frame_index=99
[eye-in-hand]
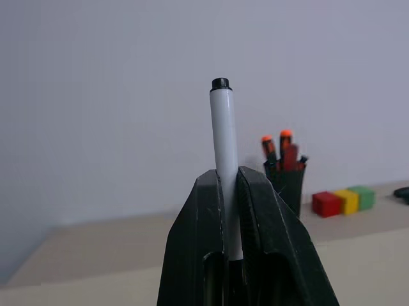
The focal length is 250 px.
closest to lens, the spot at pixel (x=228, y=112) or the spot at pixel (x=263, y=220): spot at pixel (x=263, y=220)
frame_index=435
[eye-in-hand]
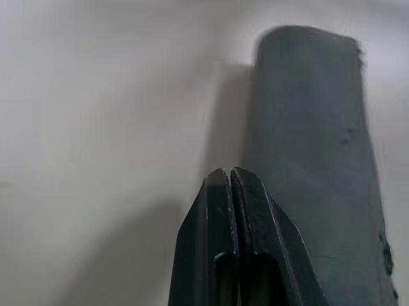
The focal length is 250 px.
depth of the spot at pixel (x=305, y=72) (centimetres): 12.8
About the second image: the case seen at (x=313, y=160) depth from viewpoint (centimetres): 10.6
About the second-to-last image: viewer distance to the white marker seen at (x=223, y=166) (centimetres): 9.4
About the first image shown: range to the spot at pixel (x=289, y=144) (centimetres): 47.0
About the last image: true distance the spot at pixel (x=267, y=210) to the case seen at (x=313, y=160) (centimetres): 5.0
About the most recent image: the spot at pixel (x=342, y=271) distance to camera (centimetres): 8.5
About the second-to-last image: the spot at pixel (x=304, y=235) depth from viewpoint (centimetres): 6.3
